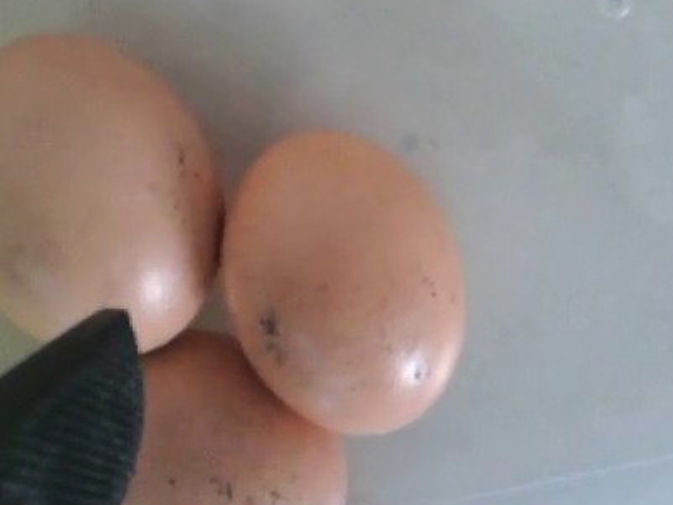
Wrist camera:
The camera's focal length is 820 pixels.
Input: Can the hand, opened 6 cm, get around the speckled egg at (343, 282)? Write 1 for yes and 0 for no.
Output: 1
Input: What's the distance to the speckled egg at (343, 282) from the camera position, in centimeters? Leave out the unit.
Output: 13.2
